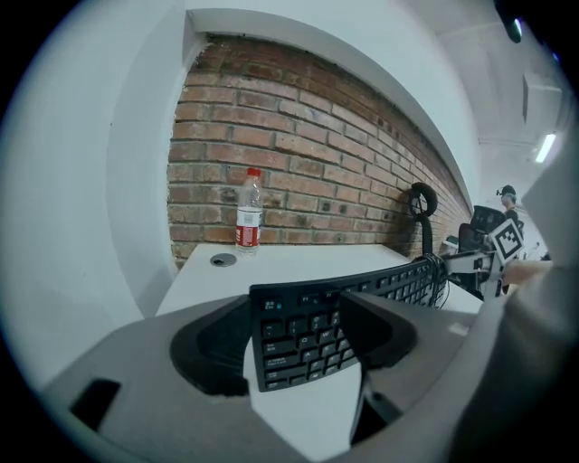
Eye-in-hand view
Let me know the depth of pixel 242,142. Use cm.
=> 32.8 cm.
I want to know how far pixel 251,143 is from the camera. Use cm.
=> 33.7 cm.
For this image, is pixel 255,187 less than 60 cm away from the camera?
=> Yes.
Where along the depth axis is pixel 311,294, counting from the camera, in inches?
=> 3.7 in.
